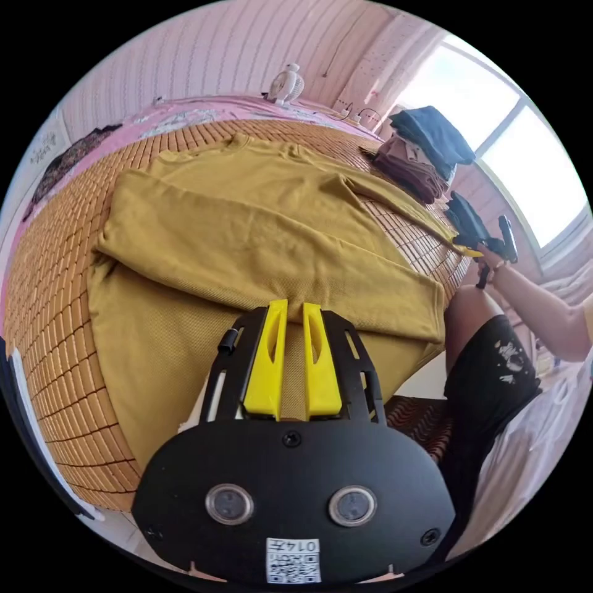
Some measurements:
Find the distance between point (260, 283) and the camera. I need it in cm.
17.0

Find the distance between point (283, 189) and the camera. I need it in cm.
24.7

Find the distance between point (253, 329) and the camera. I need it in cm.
9.5

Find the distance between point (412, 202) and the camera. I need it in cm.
37.3

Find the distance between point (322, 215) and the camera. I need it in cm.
24.3

